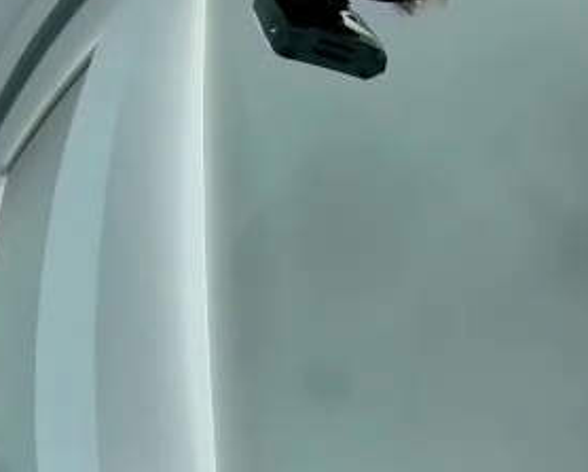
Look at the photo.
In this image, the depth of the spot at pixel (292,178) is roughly 18 inches.
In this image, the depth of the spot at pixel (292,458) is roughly 12 inches.
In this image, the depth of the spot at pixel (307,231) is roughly 16 inches.
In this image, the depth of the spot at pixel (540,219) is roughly 12 inches.
